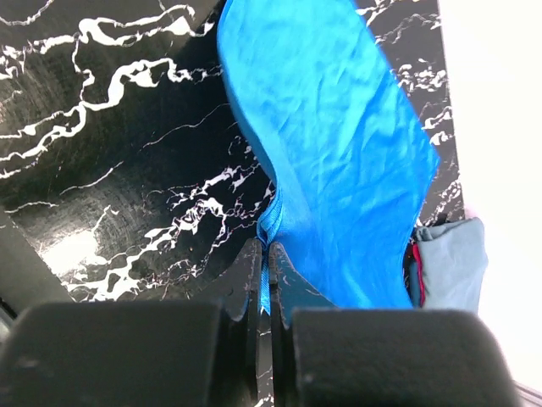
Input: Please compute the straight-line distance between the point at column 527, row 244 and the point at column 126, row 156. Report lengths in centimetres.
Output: ~78.6 centimetres
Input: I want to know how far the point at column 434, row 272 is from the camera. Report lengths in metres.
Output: ~0.606 metres
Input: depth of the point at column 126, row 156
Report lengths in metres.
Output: ~0.286 metres
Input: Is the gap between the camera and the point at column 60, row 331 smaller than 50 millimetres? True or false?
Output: true
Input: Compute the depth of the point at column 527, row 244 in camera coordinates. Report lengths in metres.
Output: ~0.688 metres
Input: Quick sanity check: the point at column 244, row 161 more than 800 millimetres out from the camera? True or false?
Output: false
